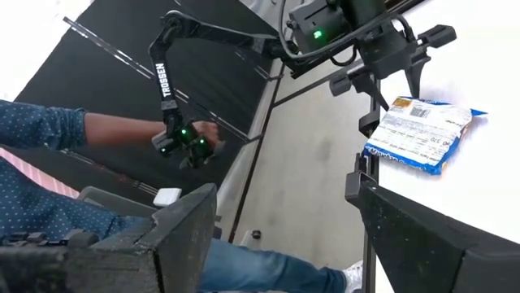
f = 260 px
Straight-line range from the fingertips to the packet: three hundred thirty millimetres.
